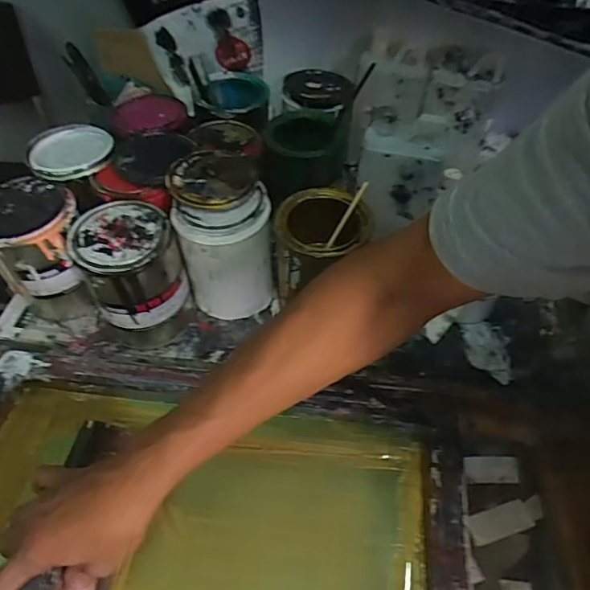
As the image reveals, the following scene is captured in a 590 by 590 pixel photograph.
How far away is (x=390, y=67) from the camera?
628 mm

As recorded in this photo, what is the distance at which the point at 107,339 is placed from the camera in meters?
0.60

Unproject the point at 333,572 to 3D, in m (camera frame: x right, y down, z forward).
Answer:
(0.033, 0.242, 0.414)

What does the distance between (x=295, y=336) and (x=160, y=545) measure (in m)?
0.25

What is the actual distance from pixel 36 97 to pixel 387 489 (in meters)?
0.96

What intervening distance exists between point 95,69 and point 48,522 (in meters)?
0.69

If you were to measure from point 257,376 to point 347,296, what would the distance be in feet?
0.29

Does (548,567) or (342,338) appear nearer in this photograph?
(342,338)

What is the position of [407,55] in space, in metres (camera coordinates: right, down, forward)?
(0.151, -0.320, 0.634)

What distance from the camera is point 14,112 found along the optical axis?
95.9 cm

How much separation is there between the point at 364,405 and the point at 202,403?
0.19 meters

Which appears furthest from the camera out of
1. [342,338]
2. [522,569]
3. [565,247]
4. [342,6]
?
[342,6]

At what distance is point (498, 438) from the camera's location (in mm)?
516

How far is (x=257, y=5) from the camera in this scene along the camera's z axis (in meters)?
0.65

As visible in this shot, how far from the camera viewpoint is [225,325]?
61.7 centimetres

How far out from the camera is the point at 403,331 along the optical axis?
0.35 meters

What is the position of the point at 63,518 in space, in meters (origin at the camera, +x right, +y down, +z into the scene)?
(-0.160, 0.155, 0.329)

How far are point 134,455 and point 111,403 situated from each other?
0.22 meters

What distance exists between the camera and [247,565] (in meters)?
0.42

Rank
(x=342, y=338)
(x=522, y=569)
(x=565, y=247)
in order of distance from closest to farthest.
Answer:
(x=565, y=247), (x=342, y=338), (x=522, y=569)

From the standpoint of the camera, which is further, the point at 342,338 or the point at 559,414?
the point at 559,414

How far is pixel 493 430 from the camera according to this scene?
522mm

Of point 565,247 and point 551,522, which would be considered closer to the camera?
point 565,247
